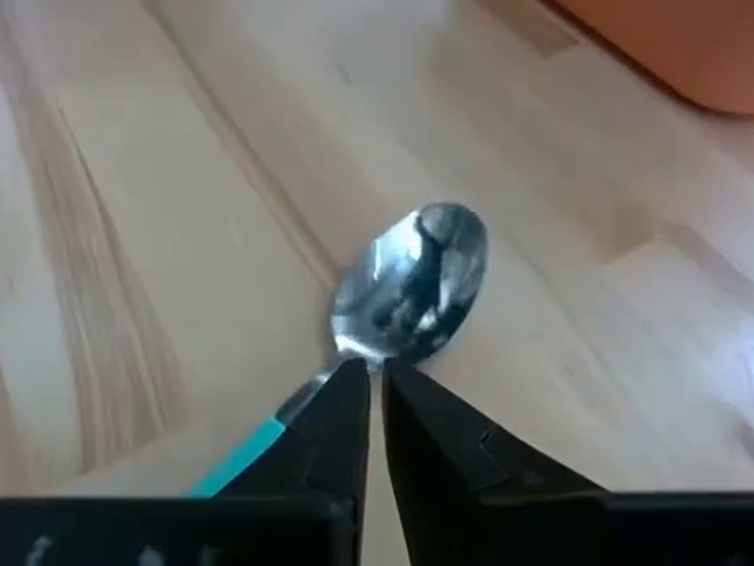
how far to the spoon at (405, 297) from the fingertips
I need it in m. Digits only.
0.052
